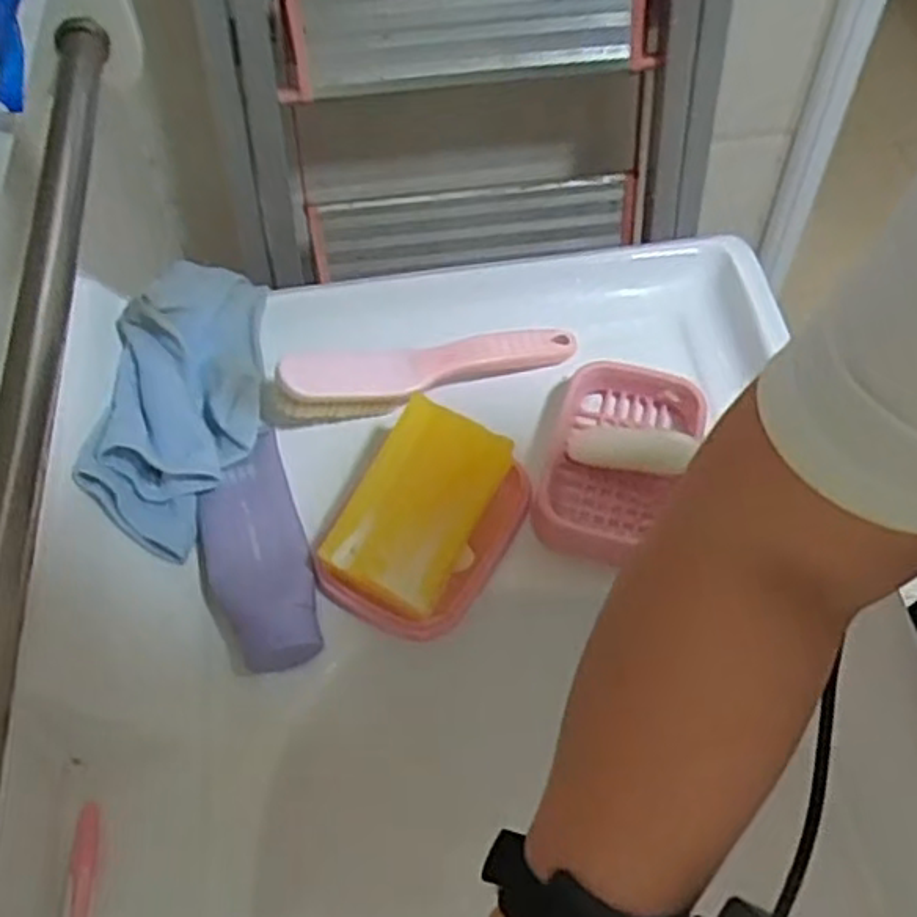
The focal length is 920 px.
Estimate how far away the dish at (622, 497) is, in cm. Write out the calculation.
Opposite edges: (646, 367), (582, 557)
Actual size ~ 12.1 cm
Apparent size = sqrt((646 - 582)**2 + (557 - 367)**2) = 200 px
Distance = focal length * actual size / apparent size = 920 * 12.1 / 200 = 55.7 cm
